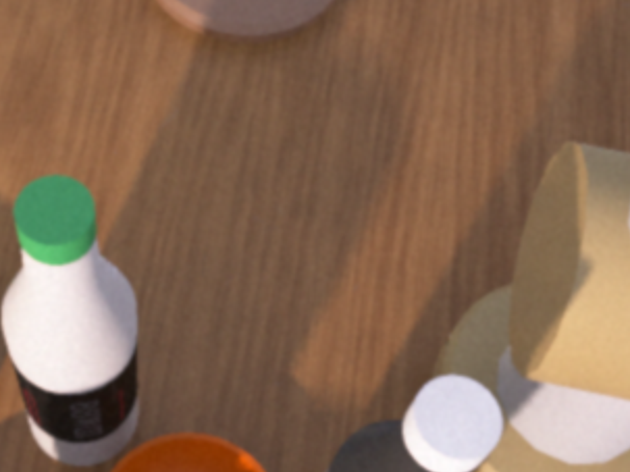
- point (x=624, y=213) camera distance: 17.5 inches
- point (x=184, y=450) camera distance: 22.7 inches
- point (x=595, y=369) camera distance: 18.1 inches
- point (x=525, y=140) camera distance: 28.5 inches
- point (x=502, y=300) camera distance: 24.7 inches
- point (x=100, y=385) camera distance: 19.1 inches
- depth at point (x=360, y=192): 27.1 inches
